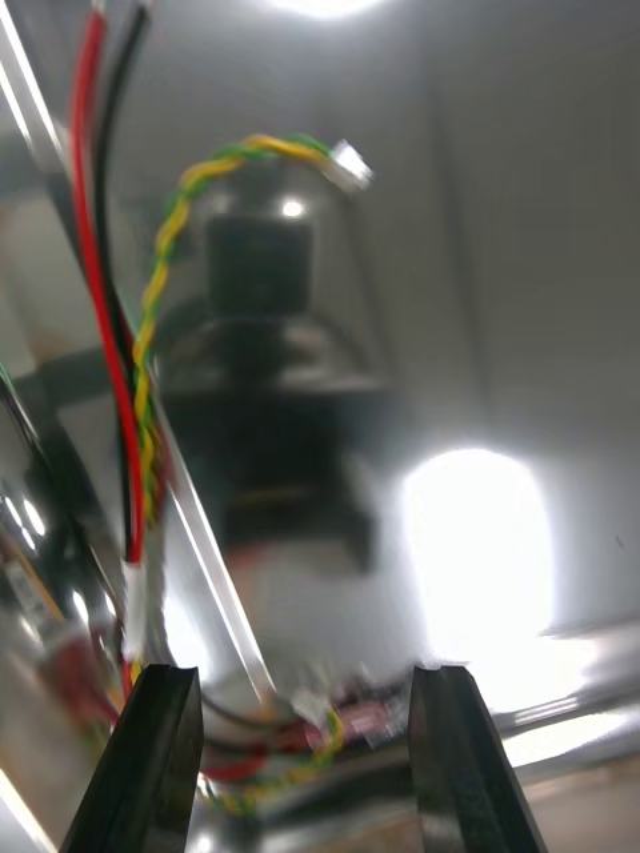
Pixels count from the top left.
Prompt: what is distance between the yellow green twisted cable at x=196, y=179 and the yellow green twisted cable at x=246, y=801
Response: about 15.7cm

